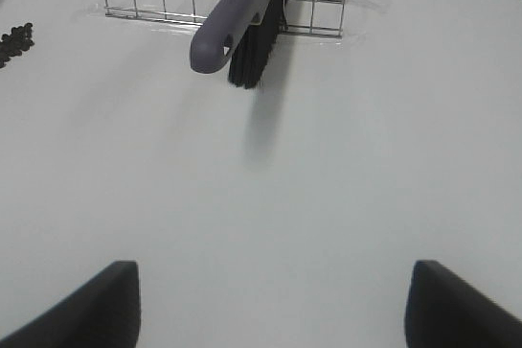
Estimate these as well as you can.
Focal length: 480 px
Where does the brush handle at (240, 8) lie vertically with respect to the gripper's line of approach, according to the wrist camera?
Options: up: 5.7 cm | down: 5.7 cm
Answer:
up: 5.7 cm
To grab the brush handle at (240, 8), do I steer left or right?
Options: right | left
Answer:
left
